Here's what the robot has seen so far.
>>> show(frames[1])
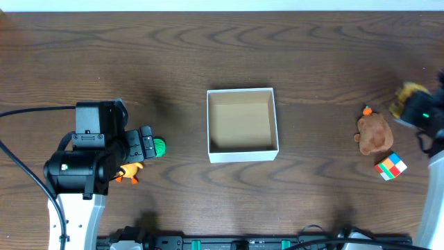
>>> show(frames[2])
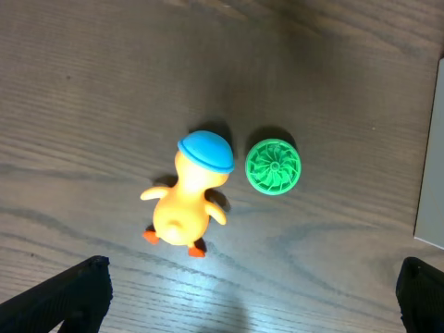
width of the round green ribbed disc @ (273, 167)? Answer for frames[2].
2.0 in.
